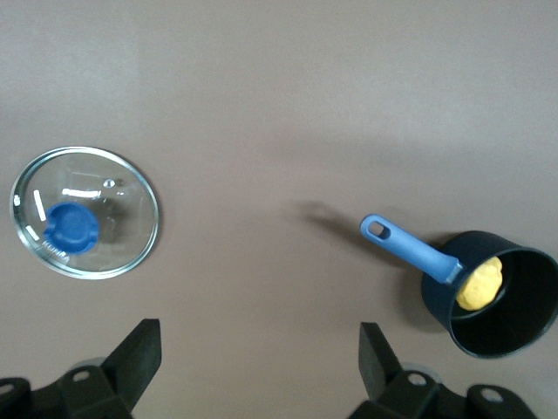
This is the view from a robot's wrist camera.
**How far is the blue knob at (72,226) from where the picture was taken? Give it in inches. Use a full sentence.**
The distance from the camera to the blue knob at (72,226) is 14.9 in.

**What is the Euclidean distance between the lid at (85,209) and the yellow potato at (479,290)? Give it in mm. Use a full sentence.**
The straight-line distance between the lid at (85,209) and the yellow potato at (479,290) is 524 mm.

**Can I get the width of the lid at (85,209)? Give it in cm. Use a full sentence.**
Width-wise, the lid at (85,209) comes in at 17.3 cm.

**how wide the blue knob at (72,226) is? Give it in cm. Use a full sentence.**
The blue knob at (72,226) is roughly 5.5 cm across.

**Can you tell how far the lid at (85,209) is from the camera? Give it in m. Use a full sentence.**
From the lens, the lid at (85,209) is about 0.373 m away.

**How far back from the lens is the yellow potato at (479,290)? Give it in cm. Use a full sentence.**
The yellow potato at (479,290) appears at a camera distance of 47.8 cm.

